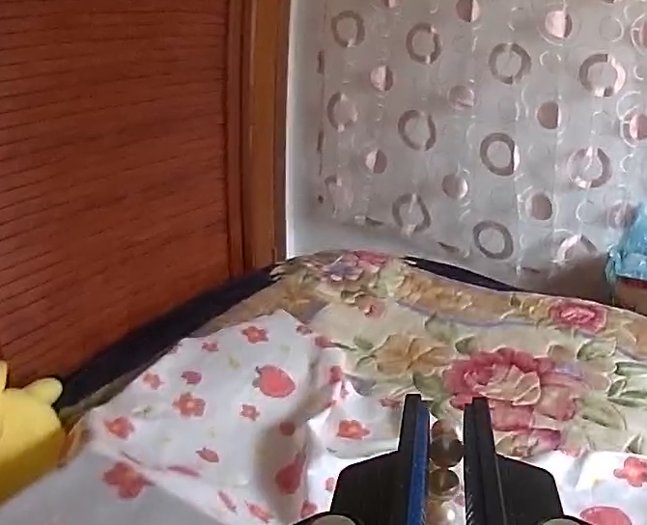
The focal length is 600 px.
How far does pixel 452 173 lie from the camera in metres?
2.112

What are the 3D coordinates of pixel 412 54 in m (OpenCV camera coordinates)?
(0.303, -0.755, 2.051)

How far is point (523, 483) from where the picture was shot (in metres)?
0.091

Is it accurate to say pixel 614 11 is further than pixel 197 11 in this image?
Yes

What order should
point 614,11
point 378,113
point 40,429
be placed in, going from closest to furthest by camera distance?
point 40,429, point 614,11, point 378,113

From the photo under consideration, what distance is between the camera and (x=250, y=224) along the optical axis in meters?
1.503

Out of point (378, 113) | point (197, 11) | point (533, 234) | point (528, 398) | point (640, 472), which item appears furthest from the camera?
point (378, 113)

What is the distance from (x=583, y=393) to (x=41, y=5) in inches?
47.44

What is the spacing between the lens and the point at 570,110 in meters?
1.818

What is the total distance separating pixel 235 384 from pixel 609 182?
1461mm

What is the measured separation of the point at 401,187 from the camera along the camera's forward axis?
223.9cm

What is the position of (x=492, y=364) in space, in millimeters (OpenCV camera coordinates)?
(338, 208, 1160)

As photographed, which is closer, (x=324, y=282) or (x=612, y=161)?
(x=324, y=282)

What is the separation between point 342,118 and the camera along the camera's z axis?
7.485ft

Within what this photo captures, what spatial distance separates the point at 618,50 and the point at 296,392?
1487 millimetres

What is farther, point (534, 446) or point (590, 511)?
point (534, 446)

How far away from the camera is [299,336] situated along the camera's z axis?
1.196 meters

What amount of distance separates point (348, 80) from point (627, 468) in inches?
70.25

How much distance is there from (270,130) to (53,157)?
1.419m

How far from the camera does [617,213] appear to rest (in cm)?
184.9

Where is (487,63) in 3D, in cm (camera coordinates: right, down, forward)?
(54.5, -69.4, 191.9)

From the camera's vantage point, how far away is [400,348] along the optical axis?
122.8cm

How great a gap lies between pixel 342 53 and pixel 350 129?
0.301m
